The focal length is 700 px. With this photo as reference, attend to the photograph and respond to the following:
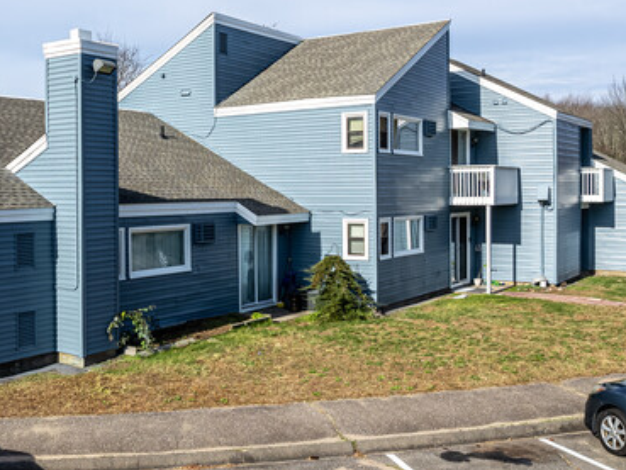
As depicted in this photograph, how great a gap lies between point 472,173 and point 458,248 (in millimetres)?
3405

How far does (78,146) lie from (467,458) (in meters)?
8.72

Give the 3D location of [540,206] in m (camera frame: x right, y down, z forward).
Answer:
(7.81, -1.03, 25.39)

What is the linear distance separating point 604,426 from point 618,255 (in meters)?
20.8

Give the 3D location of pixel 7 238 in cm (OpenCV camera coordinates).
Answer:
(-579, 7, 1285)

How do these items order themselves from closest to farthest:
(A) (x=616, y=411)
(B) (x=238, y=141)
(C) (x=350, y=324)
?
1. (A) (x=616, y=411)
2. (C) (x=350, y=324)
3. (B) (x=238, y=141)

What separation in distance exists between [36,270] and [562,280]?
1905cm

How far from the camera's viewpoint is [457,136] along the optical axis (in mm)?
25563

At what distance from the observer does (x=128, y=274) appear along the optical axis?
15243 millimetres

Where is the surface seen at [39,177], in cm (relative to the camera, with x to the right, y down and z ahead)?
(-556, -117, 1380)

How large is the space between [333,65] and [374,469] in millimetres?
15643

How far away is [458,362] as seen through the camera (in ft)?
46.4

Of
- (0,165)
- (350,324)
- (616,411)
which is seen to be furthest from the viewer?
(350,324)

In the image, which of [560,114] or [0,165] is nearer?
[0,165]

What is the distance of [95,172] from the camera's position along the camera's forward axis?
13554 mm

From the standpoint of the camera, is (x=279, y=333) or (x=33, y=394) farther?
(x=279, y=333)

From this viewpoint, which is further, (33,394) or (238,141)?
(238,141)

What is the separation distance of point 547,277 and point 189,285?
13840mm

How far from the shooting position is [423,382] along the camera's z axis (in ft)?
41.7

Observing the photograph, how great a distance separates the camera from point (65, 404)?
36.2 ft

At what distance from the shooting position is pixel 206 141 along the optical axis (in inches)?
883

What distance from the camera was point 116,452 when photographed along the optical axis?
9.13 m

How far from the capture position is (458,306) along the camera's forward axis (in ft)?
69.4
